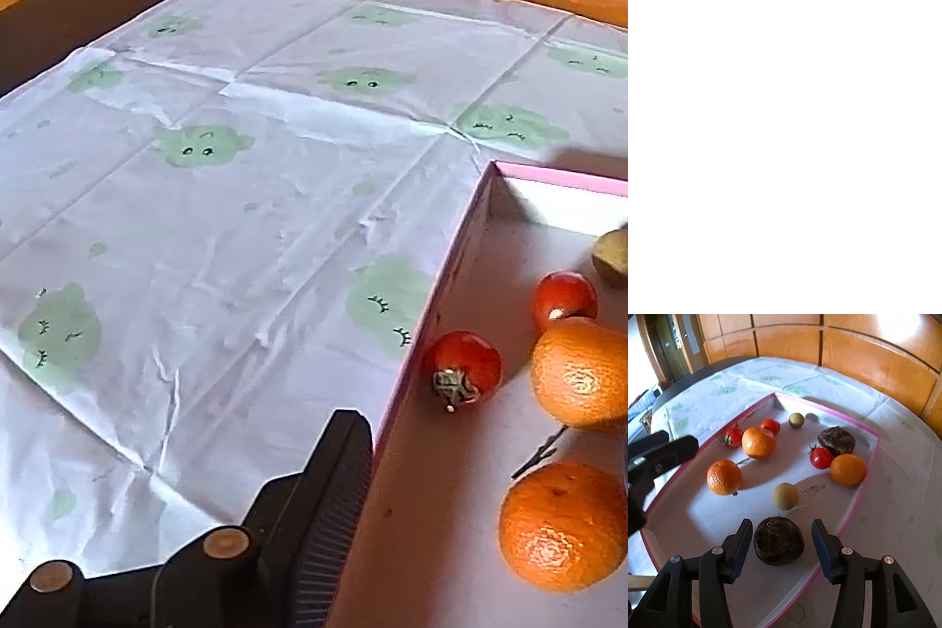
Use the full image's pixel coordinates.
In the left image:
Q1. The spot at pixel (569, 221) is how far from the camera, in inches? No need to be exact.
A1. I'd say 11 inches.

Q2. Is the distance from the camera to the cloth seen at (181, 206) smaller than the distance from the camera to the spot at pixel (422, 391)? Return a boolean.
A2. False

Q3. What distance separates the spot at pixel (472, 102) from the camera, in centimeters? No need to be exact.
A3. The spot at pixel (472, 102) sits about 36 centimeters away.

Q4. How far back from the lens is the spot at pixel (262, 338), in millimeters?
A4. That's 258 millimeters.

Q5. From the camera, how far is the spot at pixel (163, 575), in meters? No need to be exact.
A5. Depth: 0.08 meters.

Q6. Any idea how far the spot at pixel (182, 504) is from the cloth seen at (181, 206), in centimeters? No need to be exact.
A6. About 17 centimeters.

